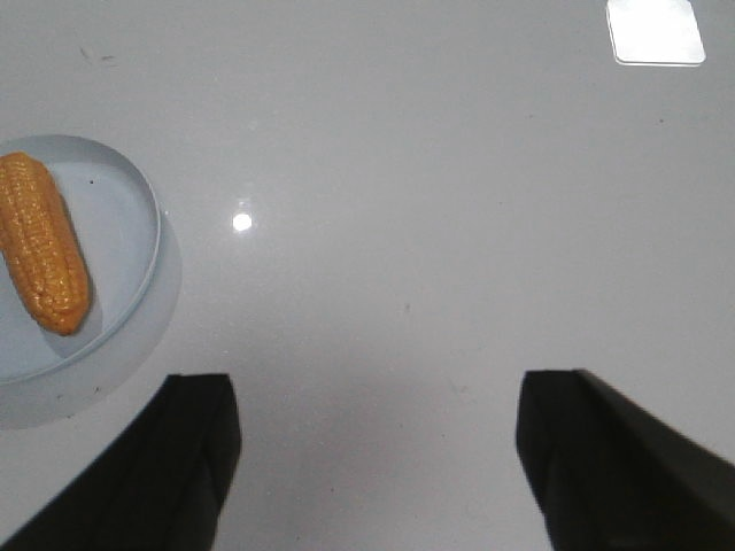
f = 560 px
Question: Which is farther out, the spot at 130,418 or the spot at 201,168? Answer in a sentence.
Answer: Measured from the camera, the farther of the spot at 130,418 and the spot at 201,168 is the spot at 201,168.

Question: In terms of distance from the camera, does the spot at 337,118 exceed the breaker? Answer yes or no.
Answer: No breaker in view, so I can't say.

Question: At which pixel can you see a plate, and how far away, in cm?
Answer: 129,214, 40.9 centimeters

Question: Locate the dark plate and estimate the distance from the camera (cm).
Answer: I can't answer that: there isn't a dark plate in the photo.

